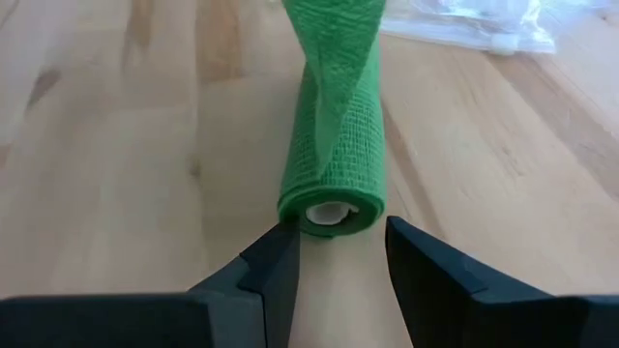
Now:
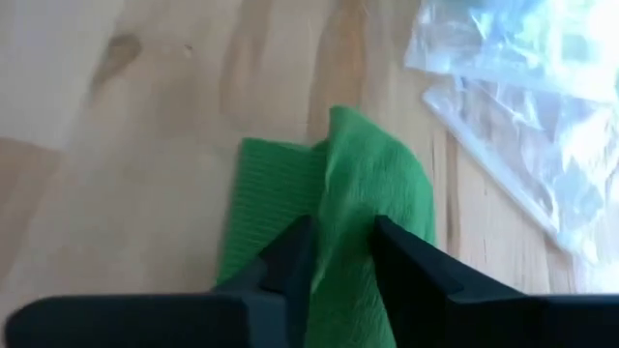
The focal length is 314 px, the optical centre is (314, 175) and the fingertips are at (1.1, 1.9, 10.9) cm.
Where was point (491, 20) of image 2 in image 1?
out of view
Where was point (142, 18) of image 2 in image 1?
[58, 57]
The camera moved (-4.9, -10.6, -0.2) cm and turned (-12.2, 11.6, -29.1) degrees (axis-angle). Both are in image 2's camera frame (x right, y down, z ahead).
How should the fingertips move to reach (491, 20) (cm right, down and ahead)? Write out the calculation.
Match in image 1: out of view, so can't triangulate
Estimated depth ≈ 20.2 cm
Right of the camera ≈ 11.5 cm
Down from the camera ≈ -10.1 cm
Offset = (right, down, depth) - fingertips = (11.5, -10.1, 20.2) - (1.1, 1.9, 10.9) = (10.4, -12.0, 9.3) cm
Between the fingers? no
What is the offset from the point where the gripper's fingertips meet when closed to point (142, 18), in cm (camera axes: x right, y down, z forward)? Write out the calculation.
Match in image 1: (58, 57)
Lens distortion: small
With the camera's turn undone = (58, 57) rotated by (12.2, -11.6, 29.1) degrees = (25, -247)
Disparity in y = -247 - 18 = -265 px
Pixels from centre = -247 - 175 = -422 px
Depth = (focal length · move down - pixels from centre · move ahead) / disparity = (314 · (-10.6) - (-422) · (-0.2)) / (-265) = (-3328.4 - 84.4) / (-265) = -3412.8 / (-265) = 12.9 cm
Right of the camera = (x - centre x) · depth / focal length = (142 - 314) · 12.9 / 314 = -7.1 cm
Down from the camera = (y - centre y) · depth / focal length = (18 - 175) · 12.9 / 314 = -6.5 cm
Offset = (right, down, depth) - fingertips = (-7.1, -6.5, 12.9) - (1.1, 1.9, 10.9) = (-8.2, -8.4, 2.0) cm
Between the fingers? no
